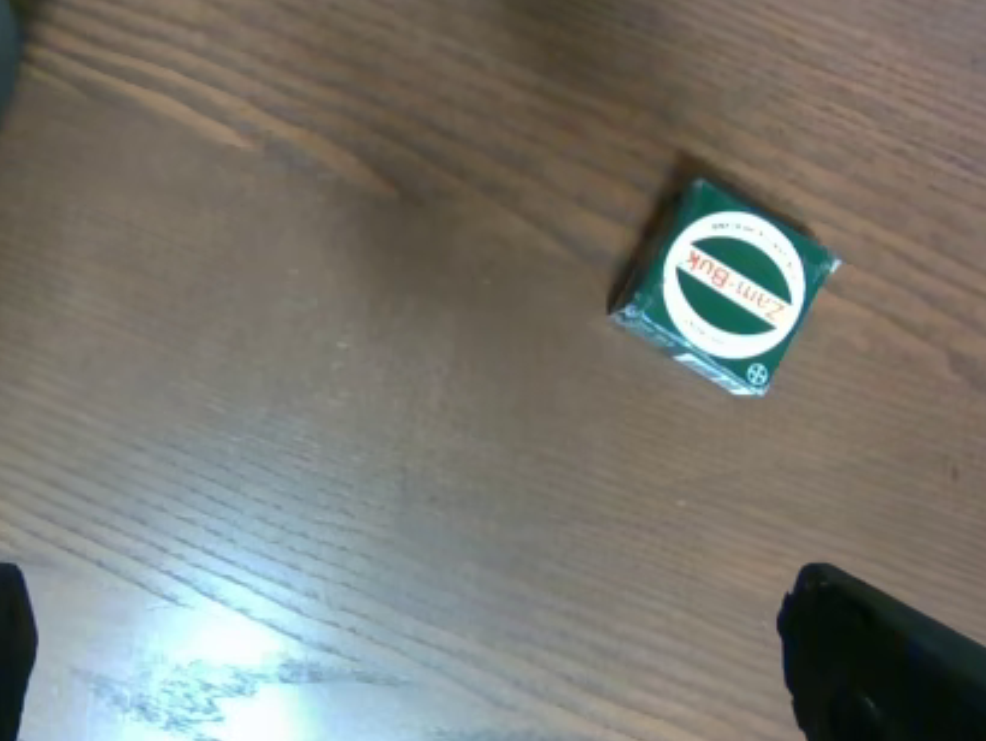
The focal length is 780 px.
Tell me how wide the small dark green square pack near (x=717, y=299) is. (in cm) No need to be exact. 6 cm
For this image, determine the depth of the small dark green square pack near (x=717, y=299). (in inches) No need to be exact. 12 in
